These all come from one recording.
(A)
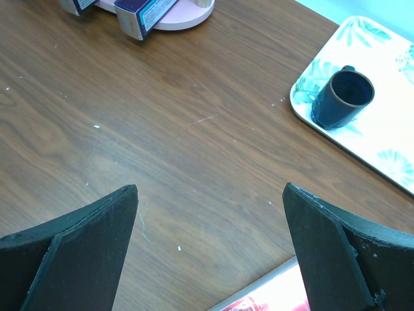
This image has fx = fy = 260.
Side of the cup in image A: right.
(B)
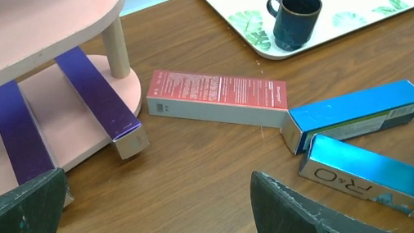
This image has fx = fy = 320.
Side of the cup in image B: right.
